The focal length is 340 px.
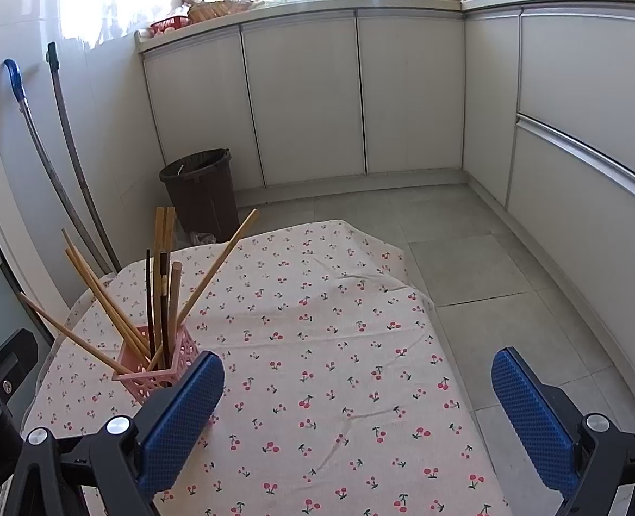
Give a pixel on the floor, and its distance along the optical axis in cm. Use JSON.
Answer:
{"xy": [479, 256], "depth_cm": 91.7}

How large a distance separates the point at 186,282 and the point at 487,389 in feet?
1.97

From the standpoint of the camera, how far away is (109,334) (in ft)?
1.54

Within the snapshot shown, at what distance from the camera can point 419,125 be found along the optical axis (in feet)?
3.82

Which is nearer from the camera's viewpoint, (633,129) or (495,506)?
(495,506)

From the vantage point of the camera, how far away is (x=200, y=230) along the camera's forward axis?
42.95 inches

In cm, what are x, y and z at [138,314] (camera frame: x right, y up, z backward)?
(-29.9, -9.0, -49.3)

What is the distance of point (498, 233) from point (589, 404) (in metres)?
0.66

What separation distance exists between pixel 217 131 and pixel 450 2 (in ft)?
3.25

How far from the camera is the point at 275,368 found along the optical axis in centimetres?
38.5

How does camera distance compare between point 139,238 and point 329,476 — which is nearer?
point 329,476

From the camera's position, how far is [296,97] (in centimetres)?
111.0

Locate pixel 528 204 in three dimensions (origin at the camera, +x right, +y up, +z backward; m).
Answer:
(0.594, 0.157, -0.809)

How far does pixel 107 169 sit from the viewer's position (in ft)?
2.80

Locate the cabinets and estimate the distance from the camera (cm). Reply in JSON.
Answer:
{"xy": [609, 120], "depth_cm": 41.8}

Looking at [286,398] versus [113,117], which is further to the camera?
[113,117]

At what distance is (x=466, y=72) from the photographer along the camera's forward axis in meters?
1.03

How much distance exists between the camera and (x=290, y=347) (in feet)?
1.34

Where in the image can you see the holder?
(158, 365)

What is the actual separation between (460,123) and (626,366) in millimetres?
1043
